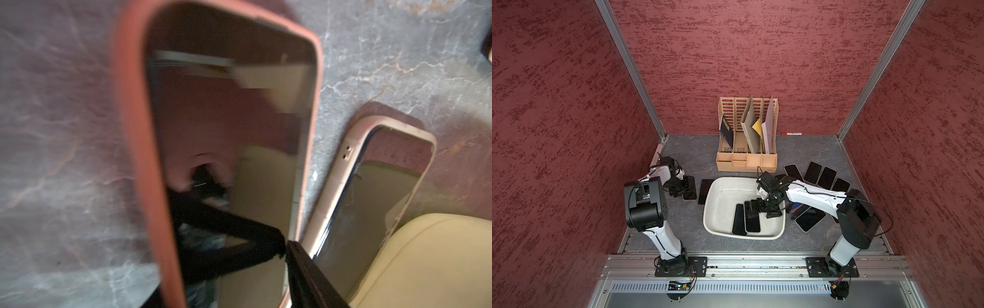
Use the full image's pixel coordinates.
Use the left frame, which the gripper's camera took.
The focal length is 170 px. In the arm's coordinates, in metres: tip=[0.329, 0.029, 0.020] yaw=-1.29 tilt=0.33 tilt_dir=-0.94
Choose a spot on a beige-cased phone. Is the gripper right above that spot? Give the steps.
Beige-cased phone: at (372, 200)
Spot straight below the gripper: (240, 238)
Gap right in the picture ≈ 0.089 m
Gap up in the picture ≈ 0.013 m
Picture right, in the arm's axes = (cos(yaw), sin(yaw)) = (cos(-1.29), sin(-1.29)) = (0.277, -0.961)
Picture up, in the arm's axes = (-sin(yaw), cos(yaw)) = (0.961, 0.277)
Move = gap right * picture right + gap up * picture up = 0.089 * (0.277, -0.961) + 0.013 * (0.961, 0.277) = (0.037, -0.082) m
New position = tip + move = (0.329, 0.029) + (0.037, -0.082) = (0.366, -0.053) m
Length of the move = sqrt(0.037^2 + (-0.082)^2) = 0.090 m
Lined up (within 0.02 m)? 0.090 >= 0.02, so no
